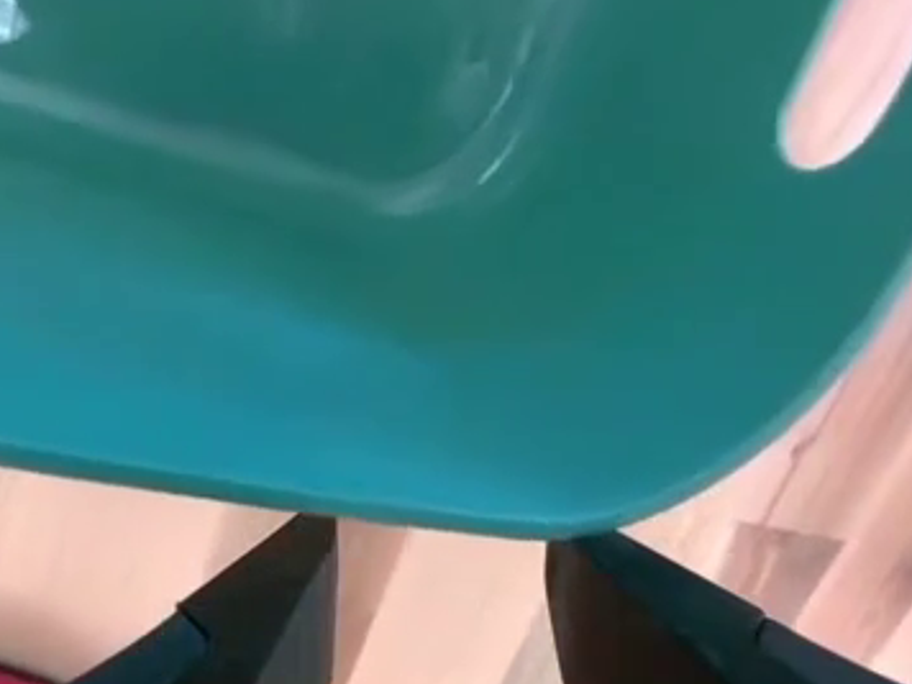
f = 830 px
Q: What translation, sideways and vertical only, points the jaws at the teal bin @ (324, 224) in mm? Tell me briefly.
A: 19 mm left and 36 mm up in the gripper frame.
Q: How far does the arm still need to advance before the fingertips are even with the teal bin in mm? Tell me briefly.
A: It's 48 mm.
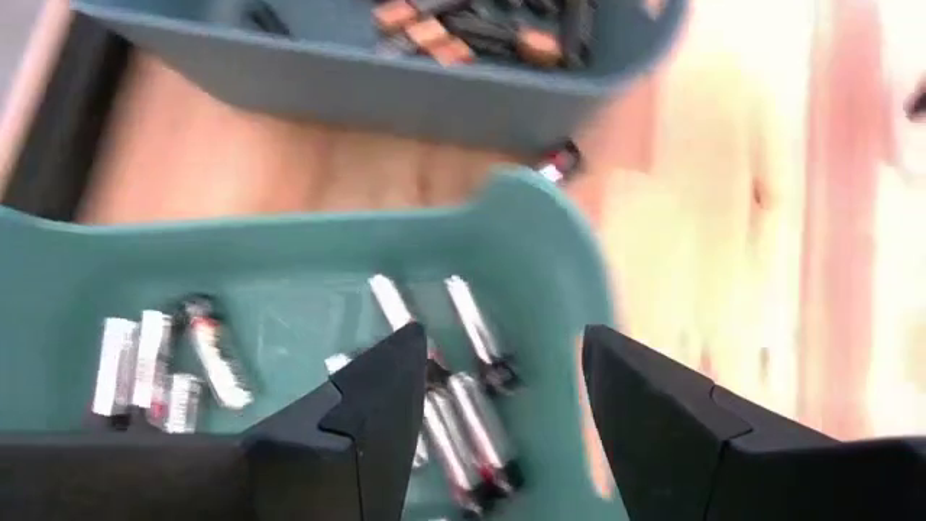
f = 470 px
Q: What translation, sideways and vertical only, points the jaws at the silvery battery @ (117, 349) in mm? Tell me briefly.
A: 147 mm left and 38 mm down in the gripper frame.
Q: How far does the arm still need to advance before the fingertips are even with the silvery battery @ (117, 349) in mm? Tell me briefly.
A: It's 62 mm.
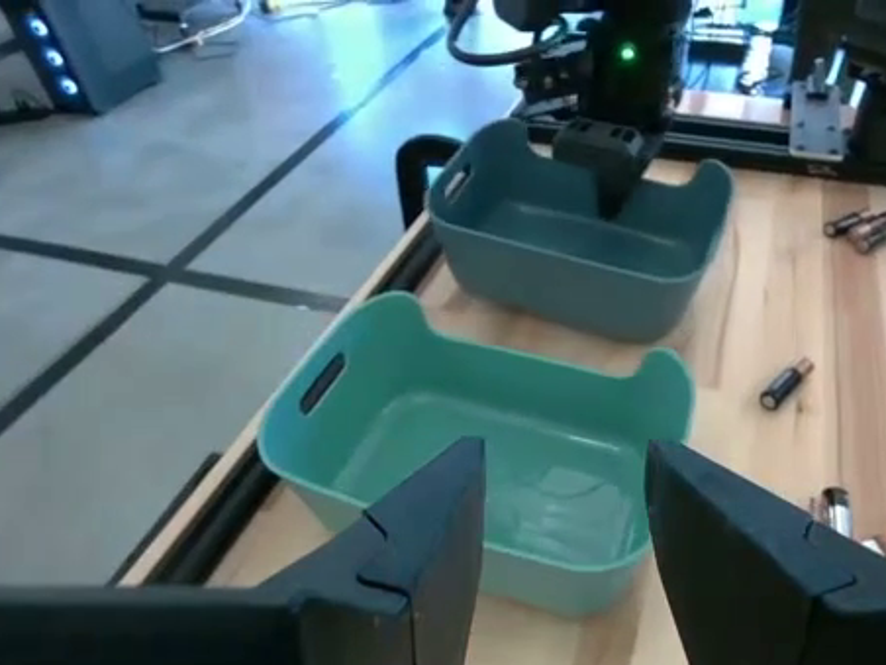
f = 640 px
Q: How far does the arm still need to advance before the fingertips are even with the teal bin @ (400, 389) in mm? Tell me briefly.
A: It's 295 mm.
